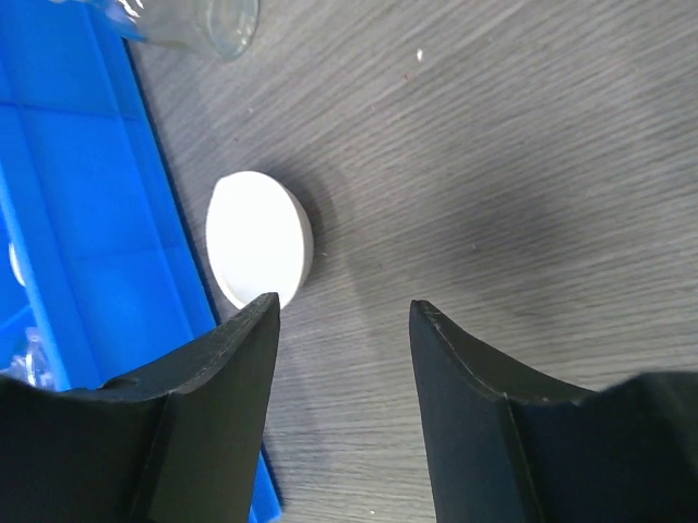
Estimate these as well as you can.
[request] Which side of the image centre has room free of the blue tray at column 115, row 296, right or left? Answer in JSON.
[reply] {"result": "right"}
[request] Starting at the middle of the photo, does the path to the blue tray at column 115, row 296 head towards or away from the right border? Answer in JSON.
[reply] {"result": "away from"}
